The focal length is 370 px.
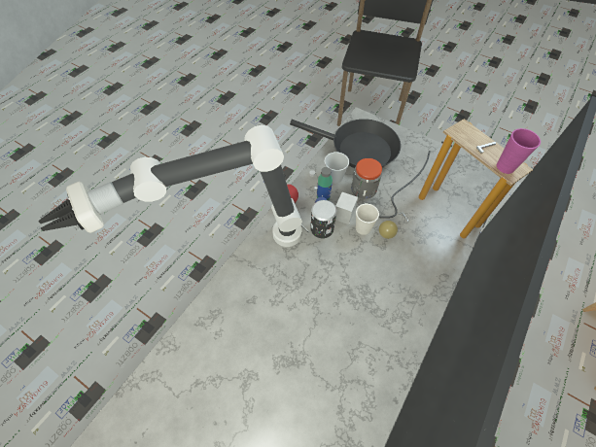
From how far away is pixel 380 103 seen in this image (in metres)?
2.68

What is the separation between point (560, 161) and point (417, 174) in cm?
42.4

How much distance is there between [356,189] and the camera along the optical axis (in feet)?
3.98

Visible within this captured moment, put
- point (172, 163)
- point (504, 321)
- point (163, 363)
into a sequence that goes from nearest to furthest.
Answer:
point (504, 321)
point (172, 163)
point (163, 363)

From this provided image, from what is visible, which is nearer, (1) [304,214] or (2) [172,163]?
(2) [172,163]

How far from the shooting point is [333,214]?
107.3 centimetres

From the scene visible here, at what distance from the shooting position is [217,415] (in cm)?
89.1

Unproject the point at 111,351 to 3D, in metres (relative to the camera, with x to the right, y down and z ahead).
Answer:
(-0.875, 0.599, 1.742)

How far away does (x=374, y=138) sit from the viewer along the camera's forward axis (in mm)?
1385

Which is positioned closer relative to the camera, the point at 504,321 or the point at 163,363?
the point at 504,321

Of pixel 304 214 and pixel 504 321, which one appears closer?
pixel 504 321

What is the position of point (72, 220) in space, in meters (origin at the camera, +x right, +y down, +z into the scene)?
(-0.471, -0.008, 0.778)

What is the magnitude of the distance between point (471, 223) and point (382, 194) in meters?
0.29

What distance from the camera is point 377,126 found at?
1382 millimetres

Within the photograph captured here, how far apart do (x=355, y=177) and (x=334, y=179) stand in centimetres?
8.9

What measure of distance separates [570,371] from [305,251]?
1.48 m

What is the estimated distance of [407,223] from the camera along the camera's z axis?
1.19m

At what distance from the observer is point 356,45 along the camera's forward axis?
7.494 feet

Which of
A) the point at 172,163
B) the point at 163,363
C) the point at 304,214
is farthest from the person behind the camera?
the point at 304,214

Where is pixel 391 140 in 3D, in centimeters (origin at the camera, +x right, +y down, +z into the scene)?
(34.4, -30.7, 135.7)

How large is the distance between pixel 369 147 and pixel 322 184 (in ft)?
1.05

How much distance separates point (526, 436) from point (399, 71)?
1.92m

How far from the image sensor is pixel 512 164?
2.934 ft
